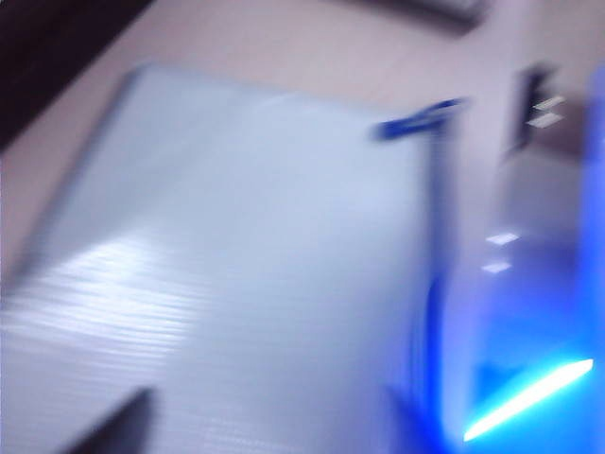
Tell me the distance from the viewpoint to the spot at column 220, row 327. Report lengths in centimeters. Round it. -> 23
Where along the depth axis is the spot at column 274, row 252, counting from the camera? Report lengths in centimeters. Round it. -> 25
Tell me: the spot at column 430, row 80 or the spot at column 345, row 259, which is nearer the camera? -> spot at column 345, row 259
